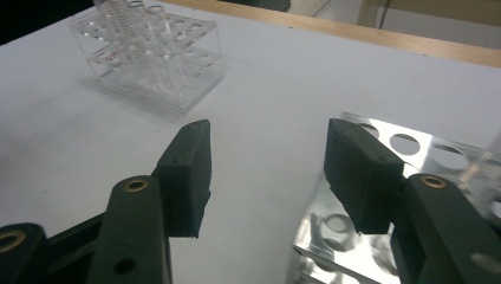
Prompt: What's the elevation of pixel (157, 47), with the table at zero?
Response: Its height is 7.0 centimeters.

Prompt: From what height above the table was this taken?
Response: The camera is at 19.2 centimeters.

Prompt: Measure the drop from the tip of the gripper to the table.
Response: I'd estimate 10.4 centimeters.

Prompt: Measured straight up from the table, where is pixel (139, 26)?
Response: Its height is 8.5 centimeters.

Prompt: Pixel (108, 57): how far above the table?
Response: It's 3.3 centimeters up.

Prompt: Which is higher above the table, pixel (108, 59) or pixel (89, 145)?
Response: Pixel (108, 59) is higher.

